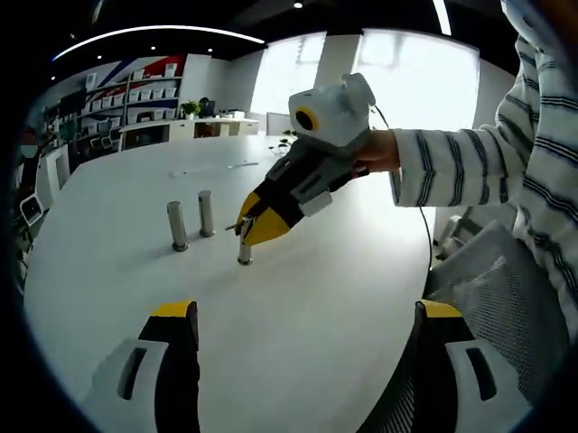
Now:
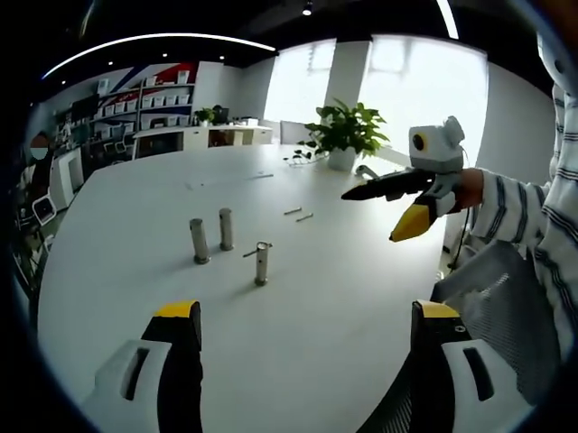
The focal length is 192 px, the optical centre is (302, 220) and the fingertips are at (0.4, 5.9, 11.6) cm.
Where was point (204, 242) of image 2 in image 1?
[182, 227]
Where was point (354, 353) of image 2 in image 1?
[347, 345]
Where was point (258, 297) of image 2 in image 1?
[242, 280]
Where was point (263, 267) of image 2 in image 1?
[246, 247]
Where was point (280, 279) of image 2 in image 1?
[264, 263]
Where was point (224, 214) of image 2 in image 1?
[203, 197]
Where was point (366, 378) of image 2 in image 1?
[362, 373]
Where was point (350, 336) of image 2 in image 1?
[342, 326]
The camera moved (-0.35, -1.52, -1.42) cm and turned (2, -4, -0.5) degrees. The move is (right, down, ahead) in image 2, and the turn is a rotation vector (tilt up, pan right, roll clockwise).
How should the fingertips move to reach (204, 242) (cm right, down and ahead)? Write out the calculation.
In image 1: (182, 227)
Lens distortion: too large to triangulate
Estimated depth ≈ 24.1 cm
Right of the camera ≈ -13.7 cm
Down from the camera ≈ 3.1 cm
Offset = (right, down, depth) - fingertips = (-13.7, 3.1, 24.1) - (0.4, 5.9, 11.6) = (-14.1, -2.8, 12.5) cm
Between the fingers? no
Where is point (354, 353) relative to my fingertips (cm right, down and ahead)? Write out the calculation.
In image 1: (347, 345)
Lens distortion: too large to triangulate
Estimated depth ≈ 17.1 cm
Right of the camera ≈ 5.8 cm
Down from the camera ≈ 14.8 cm
Offset = (right, down, depth) - fingertips = (5.8, 14.8, 17.1) - (0.4, 5.9, 11.6) = (5.4, 8.9, 5.5) cm
Between the fingers? no
